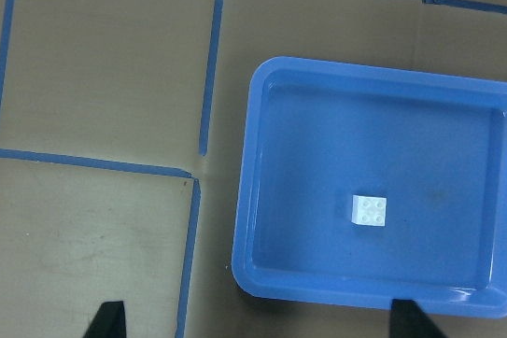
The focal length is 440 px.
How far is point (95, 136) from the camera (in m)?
0.487
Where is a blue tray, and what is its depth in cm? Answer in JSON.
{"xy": [426, 142], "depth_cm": 50.1}
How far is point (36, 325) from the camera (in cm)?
48.1
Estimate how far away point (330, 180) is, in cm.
49.7
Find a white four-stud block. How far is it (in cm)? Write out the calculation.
Location: (368, 208)
Edge pixels: (352, 209), (384, 212)
Span in the image = √((384 − 352)² + (212 − 209)²) = 32 px
Real span ≈ 3.5 cm
Distance = focal length × real span / span in the image = 440 × 3.5 / 32 = 48.1 cm
